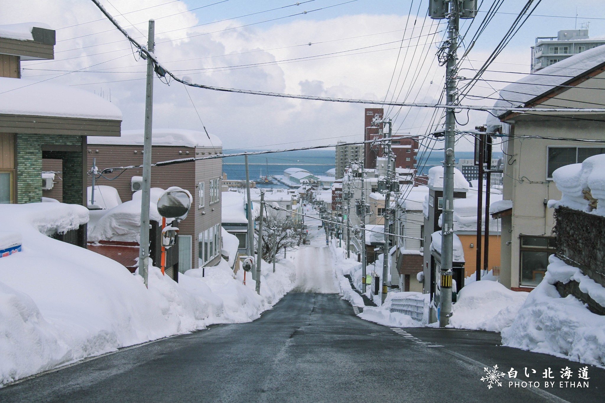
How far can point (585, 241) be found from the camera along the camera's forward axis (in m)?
8.84

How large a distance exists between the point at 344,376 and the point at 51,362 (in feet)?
11.8

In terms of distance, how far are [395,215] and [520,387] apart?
1096 inches

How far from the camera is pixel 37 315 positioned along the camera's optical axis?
6250mm

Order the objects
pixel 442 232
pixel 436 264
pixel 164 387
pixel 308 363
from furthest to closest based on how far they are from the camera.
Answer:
pixel 436 264 → pixel 442 232 → pixel 308 363 → pixel 164 387

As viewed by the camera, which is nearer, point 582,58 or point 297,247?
point 582,58

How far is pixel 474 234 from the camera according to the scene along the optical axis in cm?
2238

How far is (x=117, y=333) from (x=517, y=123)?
13104 mm

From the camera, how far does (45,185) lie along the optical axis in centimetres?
2116

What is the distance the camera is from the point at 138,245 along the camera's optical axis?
55.2 feet

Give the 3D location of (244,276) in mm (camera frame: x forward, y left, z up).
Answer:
(27453, 3263, -4240)

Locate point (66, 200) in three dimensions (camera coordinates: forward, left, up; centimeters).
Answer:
(1644, 800, 5)

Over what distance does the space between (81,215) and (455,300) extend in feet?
39.0

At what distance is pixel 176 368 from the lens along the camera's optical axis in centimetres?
633

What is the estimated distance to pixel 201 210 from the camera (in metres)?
25.4

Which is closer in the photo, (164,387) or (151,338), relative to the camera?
(164,387)

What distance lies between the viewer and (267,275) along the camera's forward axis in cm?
4156

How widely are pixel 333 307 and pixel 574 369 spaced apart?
907 inches

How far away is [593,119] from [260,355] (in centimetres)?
1319

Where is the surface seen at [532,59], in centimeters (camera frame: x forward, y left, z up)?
(5944, -2810, 1735)

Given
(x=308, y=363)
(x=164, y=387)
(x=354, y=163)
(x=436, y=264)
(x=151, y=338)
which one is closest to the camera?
(x=164, y=387)

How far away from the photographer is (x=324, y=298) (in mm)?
36125

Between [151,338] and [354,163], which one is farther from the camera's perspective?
[354,163]
